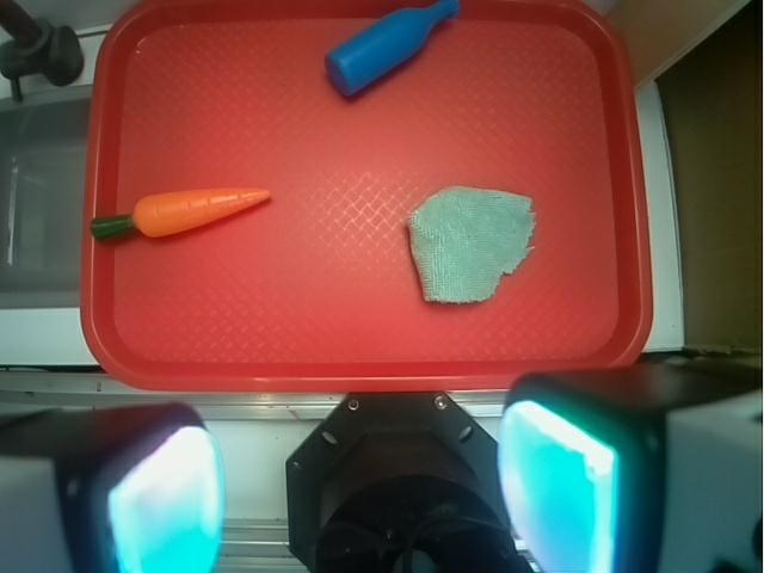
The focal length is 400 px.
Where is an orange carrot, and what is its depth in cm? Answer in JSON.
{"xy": [190, 211], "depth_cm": 27.3}
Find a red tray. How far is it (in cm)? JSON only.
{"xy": [358, 346], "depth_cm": 28.8}
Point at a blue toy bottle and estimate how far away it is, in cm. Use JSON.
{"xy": [386, 45], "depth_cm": 28.0}
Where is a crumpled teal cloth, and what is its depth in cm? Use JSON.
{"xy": [470, 244], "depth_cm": 28.7}
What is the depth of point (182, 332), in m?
0.285
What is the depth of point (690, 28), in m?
0.241
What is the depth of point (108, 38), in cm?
28.4
